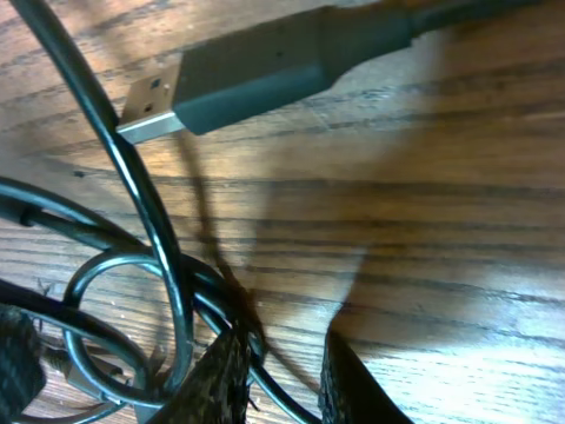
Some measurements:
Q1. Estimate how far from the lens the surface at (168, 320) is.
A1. 11.6 cm.

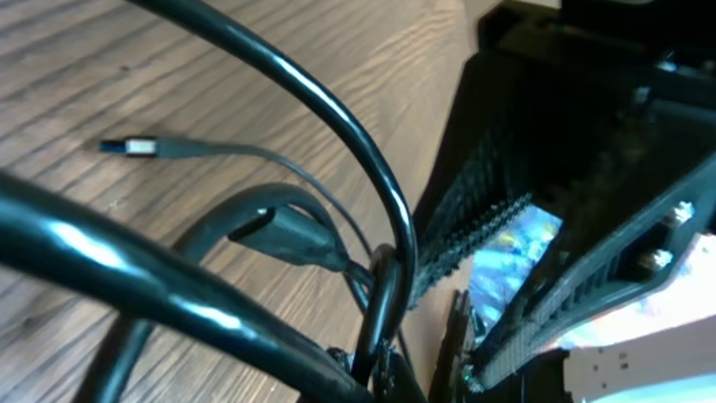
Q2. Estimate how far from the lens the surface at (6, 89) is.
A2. 12.9 cm.

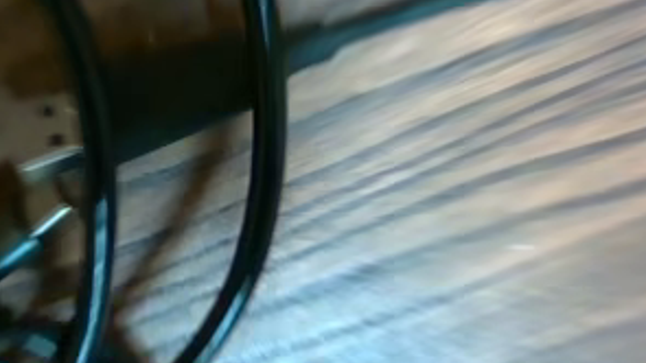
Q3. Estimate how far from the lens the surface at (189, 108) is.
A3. 11.2 cm.

